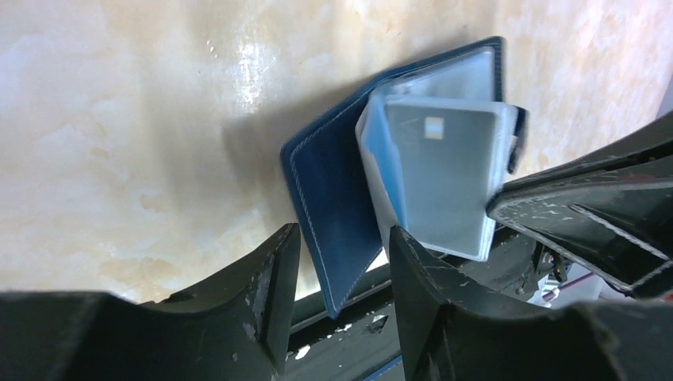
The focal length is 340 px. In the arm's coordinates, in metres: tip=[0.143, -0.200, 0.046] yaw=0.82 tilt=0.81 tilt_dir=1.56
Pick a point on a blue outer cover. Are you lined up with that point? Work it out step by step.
Blue outer cover: pixel (325, 182)
Going straight down, the gripper lands at: (317, 220)
Error right in the picture ≈ 0.008 m
Error up in the picture ≈ 0.015 m
Picture right, in the arm's axes = (cos(yaw), sin(yaw)) = (cos(0.82), sin(0.82)) = (0.682, 0.731)
Picture up, in the arm's axes = (-sin(yaw), cos(yaw)) = (-0.731, 0.682)
Move = error right × picture right + error up × picture up = 0.008 × (0.682, 0.731) + 0.015 × (-0.731, 0.682) = (-0.006, 0.016) m
Goal = tip + move = (0.143, -0.200) + (-0.006, 0.016) = (0.137, -0.184) m
Distance to move = √((-0.006)² + 0.016²) = 0.017 m
Lined up (within 0.02 m)? 0.017 < 0.02, so yes
